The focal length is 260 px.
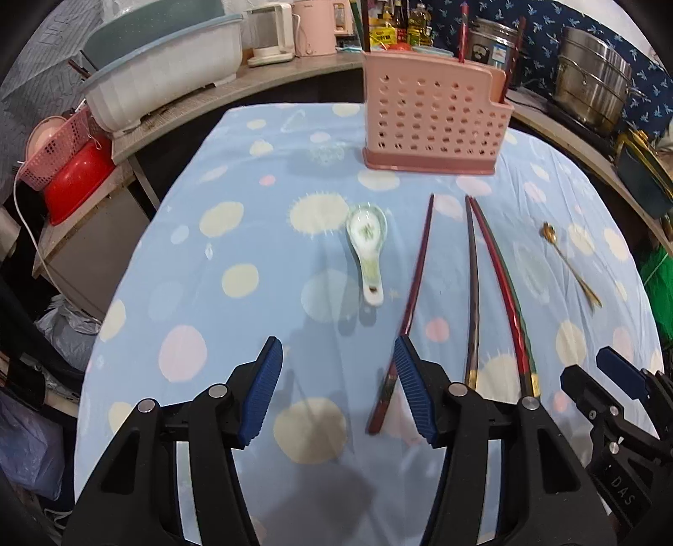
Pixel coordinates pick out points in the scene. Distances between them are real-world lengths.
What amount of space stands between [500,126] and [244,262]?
335mm

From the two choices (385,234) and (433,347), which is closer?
(433,347)

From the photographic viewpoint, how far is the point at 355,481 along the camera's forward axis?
12.2 centimetres

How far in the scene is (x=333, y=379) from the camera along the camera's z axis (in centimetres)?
16.5

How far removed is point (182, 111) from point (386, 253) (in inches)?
18.79

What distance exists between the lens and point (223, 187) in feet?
0.937

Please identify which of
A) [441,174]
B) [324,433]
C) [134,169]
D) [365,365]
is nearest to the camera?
[324,433]

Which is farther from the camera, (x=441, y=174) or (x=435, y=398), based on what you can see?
(x=441, y=174)

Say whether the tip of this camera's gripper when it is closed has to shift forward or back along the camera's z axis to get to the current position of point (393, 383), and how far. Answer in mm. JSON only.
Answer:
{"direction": "forward", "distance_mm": 27}

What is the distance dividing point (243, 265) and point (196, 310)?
2.31 inches

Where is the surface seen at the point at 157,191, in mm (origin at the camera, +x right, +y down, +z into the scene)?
(-405, -183, 460)

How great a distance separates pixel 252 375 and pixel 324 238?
165 mm

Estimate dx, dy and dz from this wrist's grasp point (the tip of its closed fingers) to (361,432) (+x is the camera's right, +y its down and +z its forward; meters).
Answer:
(0.016, 0.067, 0.011)

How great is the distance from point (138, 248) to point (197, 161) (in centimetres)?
16.3

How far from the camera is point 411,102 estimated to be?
0.223 meters

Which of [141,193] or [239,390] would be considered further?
[141,193]

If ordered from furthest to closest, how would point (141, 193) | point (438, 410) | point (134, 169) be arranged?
point (141, 193)
point (134, 169)
point (438, 410)

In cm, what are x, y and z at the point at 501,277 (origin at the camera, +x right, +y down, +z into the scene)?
(14.9, 0.4, 20.1)

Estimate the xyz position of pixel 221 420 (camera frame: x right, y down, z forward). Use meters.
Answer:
(-0.036, 0.046, 0.065)

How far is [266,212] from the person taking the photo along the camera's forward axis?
0.259m

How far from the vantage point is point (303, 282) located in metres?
0.210

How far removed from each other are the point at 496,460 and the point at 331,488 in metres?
0.115

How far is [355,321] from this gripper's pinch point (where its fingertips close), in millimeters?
60

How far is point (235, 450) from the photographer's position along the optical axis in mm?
131

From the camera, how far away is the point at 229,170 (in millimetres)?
307

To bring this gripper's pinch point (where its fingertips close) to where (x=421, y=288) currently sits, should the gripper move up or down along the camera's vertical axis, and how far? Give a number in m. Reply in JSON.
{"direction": "up", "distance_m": 0.022}

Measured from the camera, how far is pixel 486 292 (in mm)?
196
